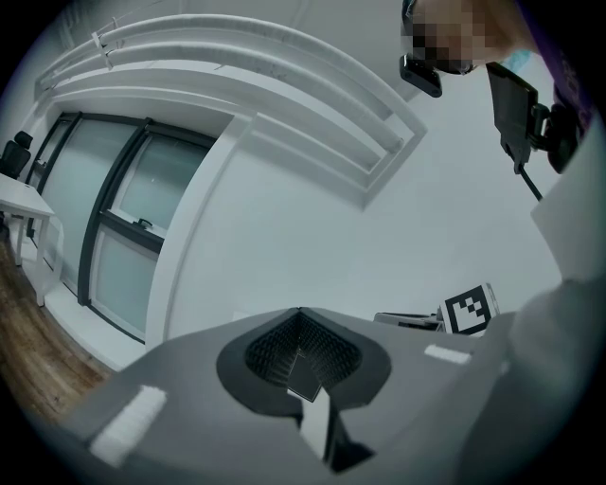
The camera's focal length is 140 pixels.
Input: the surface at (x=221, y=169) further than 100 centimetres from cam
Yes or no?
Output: no
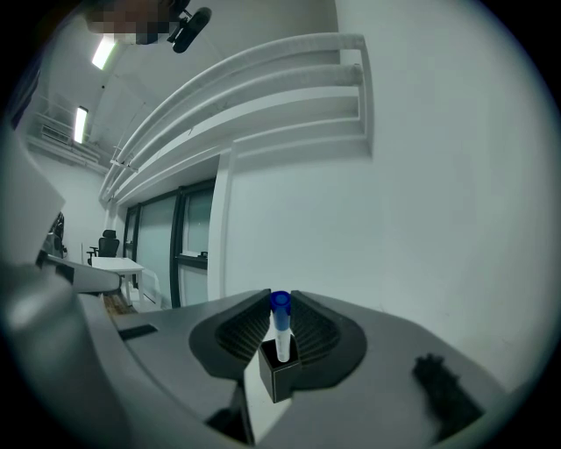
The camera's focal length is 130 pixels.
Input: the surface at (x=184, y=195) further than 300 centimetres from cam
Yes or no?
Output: no
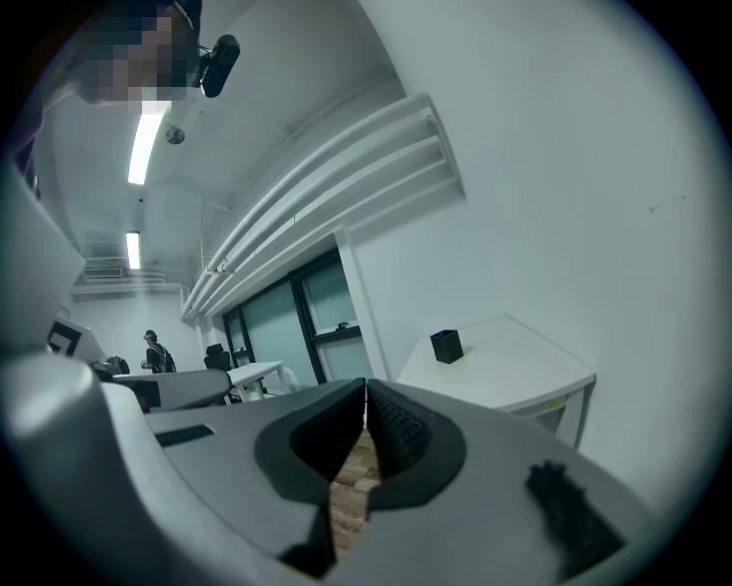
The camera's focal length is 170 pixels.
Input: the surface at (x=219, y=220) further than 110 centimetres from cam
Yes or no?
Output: yes
